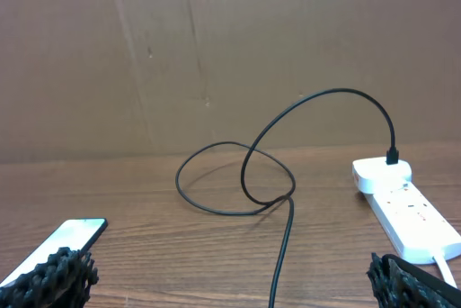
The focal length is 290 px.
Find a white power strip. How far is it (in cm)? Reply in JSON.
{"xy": [428, 242], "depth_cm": 30.5}
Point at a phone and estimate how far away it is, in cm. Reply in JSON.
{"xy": [75, 234], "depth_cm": 42.2}
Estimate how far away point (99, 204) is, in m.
0.51
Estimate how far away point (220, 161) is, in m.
0.61
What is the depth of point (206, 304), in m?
0.30
